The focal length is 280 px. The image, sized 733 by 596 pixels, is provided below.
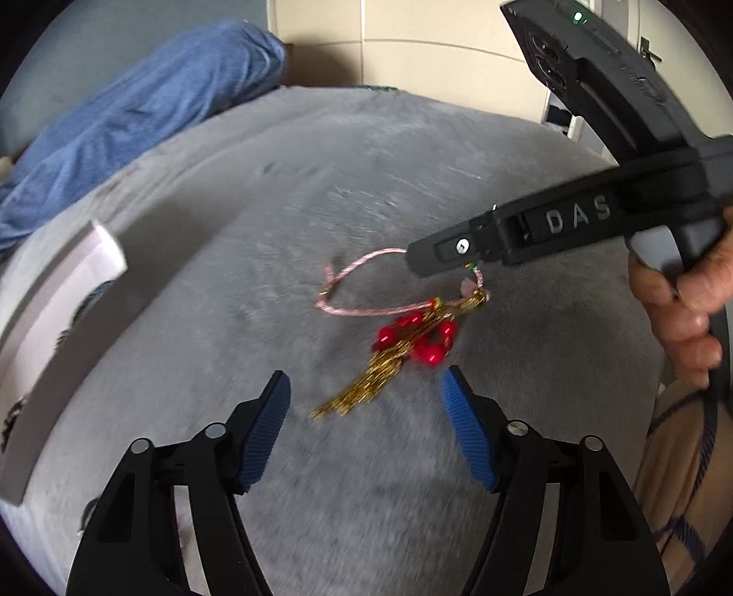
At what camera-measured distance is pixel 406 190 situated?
0.245 metres

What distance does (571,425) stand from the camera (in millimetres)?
107

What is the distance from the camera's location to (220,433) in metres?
0.069

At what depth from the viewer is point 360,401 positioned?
0.126 m

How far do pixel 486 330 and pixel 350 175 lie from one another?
0.674ft

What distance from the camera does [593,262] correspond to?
0.175m

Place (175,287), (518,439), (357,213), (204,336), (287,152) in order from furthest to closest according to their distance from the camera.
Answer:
1. (287,152)
2. (357,213)
3. (175,287)
4. (204,336)
5. (518,439)

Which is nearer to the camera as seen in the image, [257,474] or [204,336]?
[257,474]

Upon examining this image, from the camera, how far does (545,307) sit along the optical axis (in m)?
0.152

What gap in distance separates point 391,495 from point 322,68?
5.798 feet

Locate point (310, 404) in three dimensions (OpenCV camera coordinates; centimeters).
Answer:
(-2.7, 4.8, 12.6)

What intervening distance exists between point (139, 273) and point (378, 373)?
223 mm

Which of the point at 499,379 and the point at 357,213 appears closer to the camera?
the point at 499,379

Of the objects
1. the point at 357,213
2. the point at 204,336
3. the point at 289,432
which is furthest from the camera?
the point at 357,213

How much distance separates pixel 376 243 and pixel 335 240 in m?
0.030

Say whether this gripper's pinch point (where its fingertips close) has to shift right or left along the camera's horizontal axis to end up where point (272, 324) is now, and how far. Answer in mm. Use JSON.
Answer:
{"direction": "left", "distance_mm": 54}

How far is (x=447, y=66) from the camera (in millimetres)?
798

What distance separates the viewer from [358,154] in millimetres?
300

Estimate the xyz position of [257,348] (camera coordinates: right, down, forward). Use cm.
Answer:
(-6.0, 2.5, 14.6)

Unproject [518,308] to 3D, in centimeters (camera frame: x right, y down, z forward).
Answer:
(9.2, 0.3, 15.4)

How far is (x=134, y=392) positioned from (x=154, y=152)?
25.84 inches

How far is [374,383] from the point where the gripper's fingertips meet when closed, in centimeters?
0.5

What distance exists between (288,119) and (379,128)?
0.213m

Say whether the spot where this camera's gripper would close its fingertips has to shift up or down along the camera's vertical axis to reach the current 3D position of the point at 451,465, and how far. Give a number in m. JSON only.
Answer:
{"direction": "down", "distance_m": 0.035}

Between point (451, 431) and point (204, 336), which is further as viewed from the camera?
point (204, 336)

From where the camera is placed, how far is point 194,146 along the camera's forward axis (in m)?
0.422

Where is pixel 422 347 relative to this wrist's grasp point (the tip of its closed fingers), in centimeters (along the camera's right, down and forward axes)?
(2.7, -1.4, 0.4)
